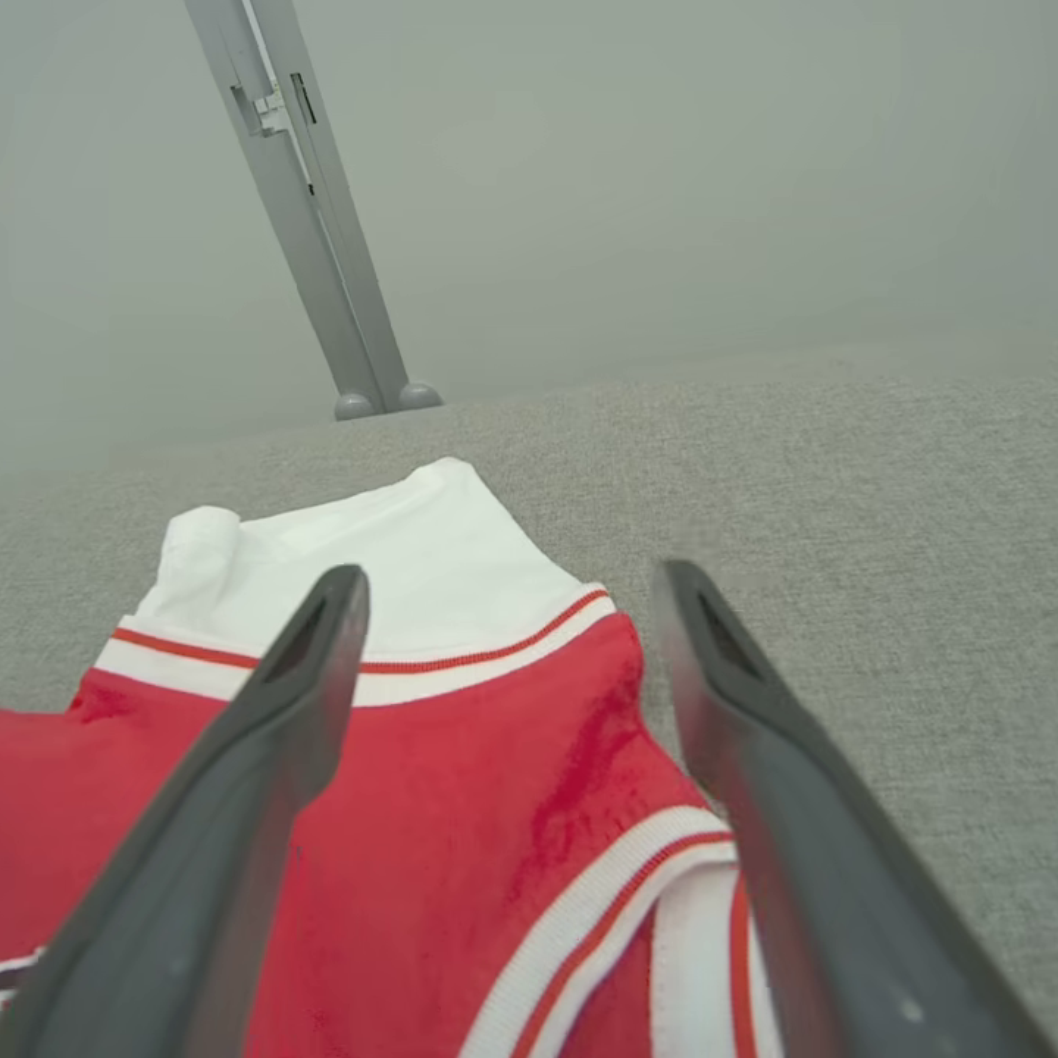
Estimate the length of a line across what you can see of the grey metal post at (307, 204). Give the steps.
Real span ≈ 7.5 cm
Endpoints: (268, 219), (350, 189)
Apparent span = √((350 − 268)² + (219 − 189)²) = 87 px
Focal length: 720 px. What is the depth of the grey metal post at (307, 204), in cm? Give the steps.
Distance = focal length × real span ÷ apparent span = 720 × 7.5 ÷ 87 = 62.1 cm
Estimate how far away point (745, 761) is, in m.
0.08
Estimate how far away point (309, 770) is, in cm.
8.2
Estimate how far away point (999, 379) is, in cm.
27.9
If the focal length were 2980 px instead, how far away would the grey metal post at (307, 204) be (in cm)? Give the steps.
Distance = focal length × real span ÷ apparent span = 2980 × 7.5 ÷ 87 = 256.9 cm
